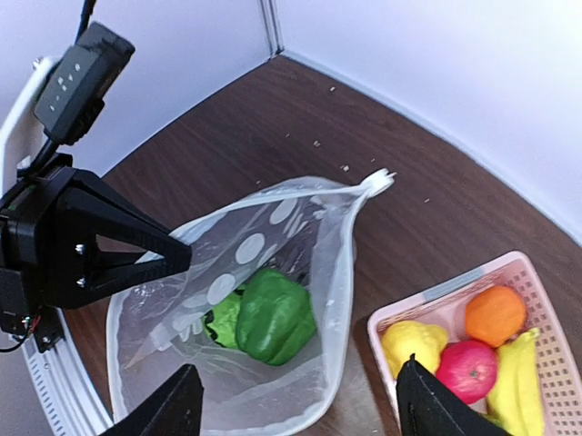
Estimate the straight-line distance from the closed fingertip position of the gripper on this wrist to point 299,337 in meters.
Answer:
0.202

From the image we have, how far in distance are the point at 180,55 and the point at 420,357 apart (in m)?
0.683

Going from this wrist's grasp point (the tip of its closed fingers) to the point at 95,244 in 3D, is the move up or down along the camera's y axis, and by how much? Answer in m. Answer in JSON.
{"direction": "up", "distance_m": 0.038}

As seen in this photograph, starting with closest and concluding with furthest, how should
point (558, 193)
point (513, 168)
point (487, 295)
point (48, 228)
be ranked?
point (48, 228)
point (487, 295)
point (558, 193)
point (513, 168)

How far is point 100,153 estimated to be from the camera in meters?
0.554

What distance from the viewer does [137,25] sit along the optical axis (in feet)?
1.516

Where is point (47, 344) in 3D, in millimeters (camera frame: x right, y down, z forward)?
(-420, 218, 372)

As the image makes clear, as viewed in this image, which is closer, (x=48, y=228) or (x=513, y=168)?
(x=48, y=228)

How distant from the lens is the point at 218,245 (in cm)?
18.7

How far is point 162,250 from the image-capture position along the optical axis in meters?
0.154

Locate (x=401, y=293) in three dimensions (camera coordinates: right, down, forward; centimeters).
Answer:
(13.7, 10.1, 37.6)

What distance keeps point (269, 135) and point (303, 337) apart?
37.2 centimetres

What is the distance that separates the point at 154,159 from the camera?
0.557 m

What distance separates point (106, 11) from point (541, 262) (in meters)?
0.842

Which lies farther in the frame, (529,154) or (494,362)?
(529,154)

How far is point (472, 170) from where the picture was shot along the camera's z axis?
1.503 ft

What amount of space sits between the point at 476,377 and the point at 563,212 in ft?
1.144

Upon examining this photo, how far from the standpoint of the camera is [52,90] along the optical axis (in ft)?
0.302

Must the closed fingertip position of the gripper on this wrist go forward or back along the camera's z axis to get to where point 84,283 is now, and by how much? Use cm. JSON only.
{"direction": "forward", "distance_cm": 4.2}

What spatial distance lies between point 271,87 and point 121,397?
615mm

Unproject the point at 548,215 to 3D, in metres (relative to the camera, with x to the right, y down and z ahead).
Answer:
(0.426, -0.001, 0.397)

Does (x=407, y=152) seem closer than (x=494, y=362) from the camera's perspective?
No

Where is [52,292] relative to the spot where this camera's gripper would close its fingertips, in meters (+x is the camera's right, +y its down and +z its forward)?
(-0.129, -0.015, 0.031)

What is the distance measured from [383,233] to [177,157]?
15.45 inches

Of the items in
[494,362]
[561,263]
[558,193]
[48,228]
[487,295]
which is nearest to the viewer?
[48,228]

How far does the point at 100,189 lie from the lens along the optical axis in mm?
143

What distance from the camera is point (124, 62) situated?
0.353 feet
